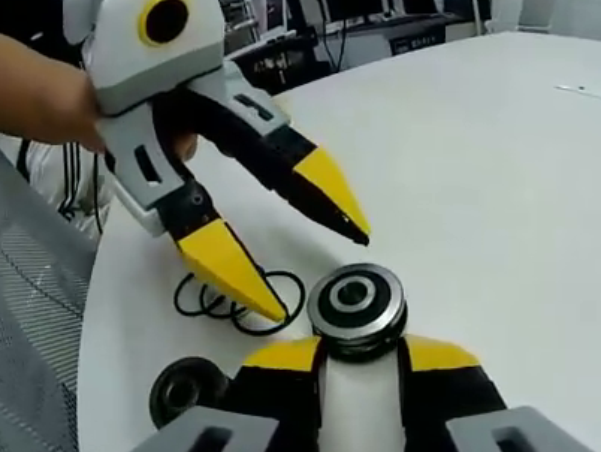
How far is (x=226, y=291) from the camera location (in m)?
0.123

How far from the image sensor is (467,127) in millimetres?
263

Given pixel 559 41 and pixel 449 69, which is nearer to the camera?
pixel 449 69

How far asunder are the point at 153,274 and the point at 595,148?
37.2cm

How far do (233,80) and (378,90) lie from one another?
34.0 centimetres

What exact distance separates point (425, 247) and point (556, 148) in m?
0.156

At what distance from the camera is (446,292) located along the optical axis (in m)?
0.136

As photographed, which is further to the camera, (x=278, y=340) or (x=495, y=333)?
(x=278, y=340)

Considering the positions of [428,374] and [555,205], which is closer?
[428,374]

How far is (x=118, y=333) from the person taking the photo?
18.4 centimetres

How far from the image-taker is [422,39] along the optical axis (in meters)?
1.806

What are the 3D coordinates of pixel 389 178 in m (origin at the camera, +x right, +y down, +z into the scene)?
(0.067, -0.035, 0.232)

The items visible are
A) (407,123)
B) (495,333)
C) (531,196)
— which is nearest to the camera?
(495,333)

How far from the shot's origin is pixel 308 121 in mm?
408

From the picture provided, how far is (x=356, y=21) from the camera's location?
226.3 centimetres

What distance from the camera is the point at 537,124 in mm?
228

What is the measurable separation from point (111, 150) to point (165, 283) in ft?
0.367

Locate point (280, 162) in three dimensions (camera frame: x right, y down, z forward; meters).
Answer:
(-0.010, -0.030, 0.149)

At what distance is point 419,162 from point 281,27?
0.623m

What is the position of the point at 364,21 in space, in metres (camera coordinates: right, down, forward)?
(0.492, -1.742, 2.269)

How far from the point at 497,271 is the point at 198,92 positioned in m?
0.182

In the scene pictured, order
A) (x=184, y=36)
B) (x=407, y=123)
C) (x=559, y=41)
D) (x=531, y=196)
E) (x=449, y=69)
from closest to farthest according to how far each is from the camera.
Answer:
(x=184, y=36)
(x=531, y=196)
(x=407, y=123)
(x=449, y=69)
(x=559, y=41)

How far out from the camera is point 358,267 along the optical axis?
0.144 meters
